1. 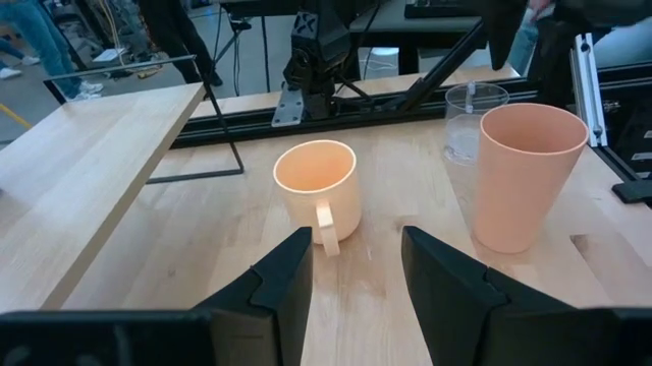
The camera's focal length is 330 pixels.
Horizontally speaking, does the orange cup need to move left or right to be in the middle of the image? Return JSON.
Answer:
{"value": "left"}
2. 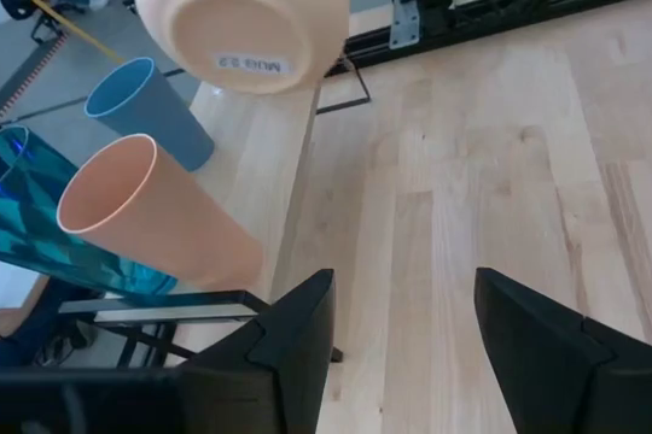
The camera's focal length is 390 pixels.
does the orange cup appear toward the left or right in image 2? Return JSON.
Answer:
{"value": "left"}
